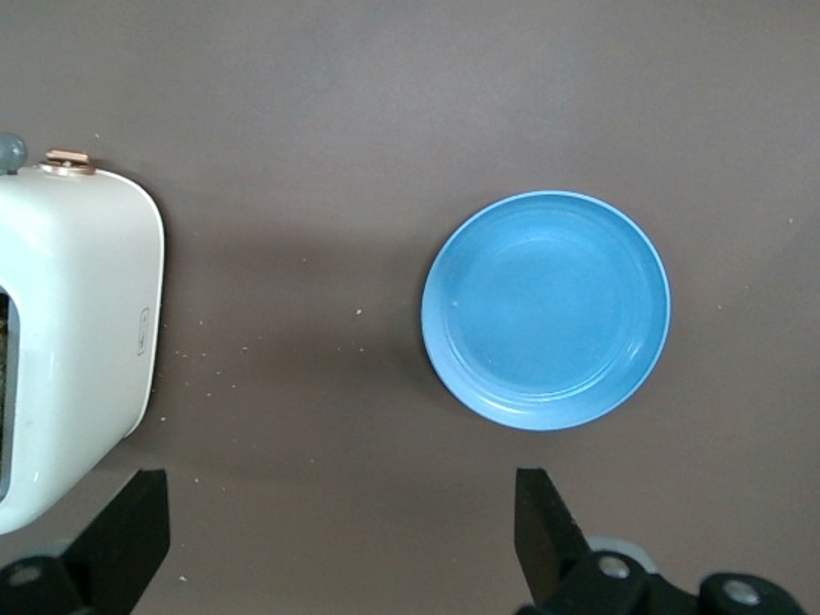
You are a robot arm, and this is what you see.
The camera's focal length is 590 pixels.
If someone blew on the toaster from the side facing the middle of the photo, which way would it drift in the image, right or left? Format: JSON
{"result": "left"}
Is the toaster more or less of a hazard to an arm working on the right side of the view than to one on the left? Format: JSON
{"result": "less"}
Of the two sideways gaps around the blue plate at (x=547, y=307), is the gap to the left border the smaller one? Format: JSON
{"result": "no"}
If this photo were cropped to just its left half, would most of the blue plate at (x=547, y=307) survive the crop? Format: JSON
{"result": "no"}
